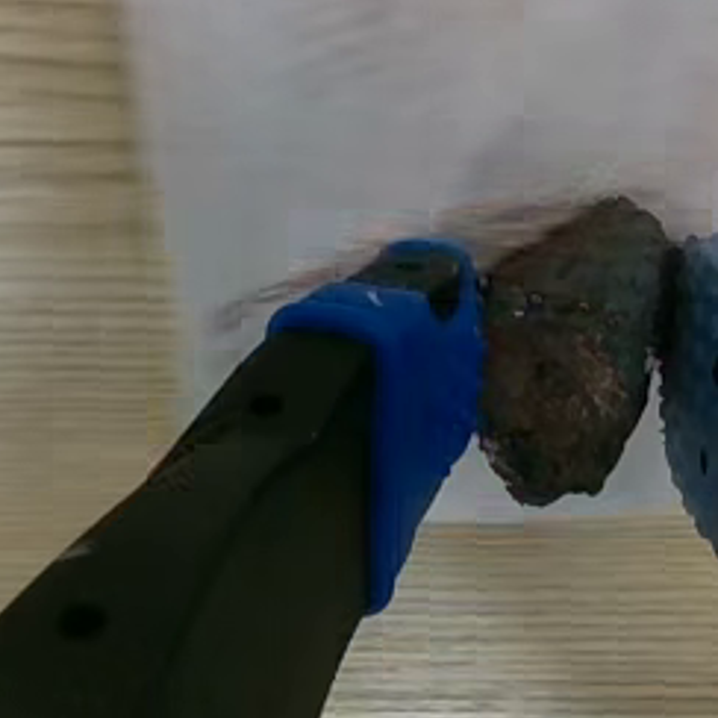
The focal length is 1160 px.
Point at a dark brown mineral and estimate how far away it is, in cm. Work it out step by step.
Position in the image: (578, 301)
Opposite edges: (487, 336), (650, 364)
Apparent span = sqrt((650 - 487)^2 + (364 - 336)^2) = 165 px
Real span ≈ 2.0 cm
Depth = focal length * real span / apparent span = 1160 * 2.0 / 165 = 14.1 cm
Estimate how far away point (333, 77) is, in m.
0.110
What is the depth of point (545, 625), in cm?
15.4
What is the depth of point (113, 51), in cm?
12.0
